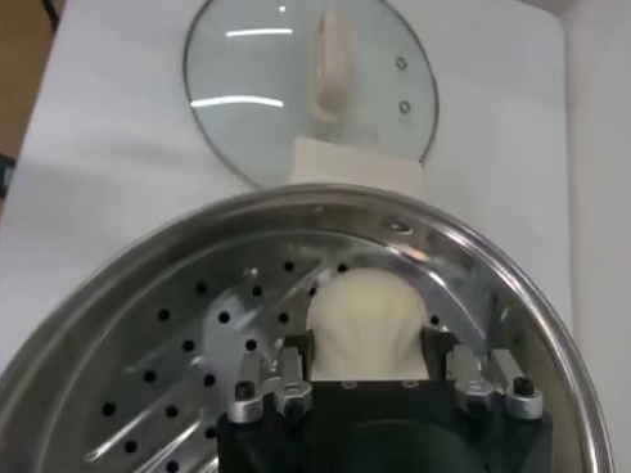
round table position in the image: Not found
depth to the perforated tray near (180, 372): 24.2cm
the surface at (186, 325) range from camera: 24.7cm
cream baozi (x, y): (368, 324)
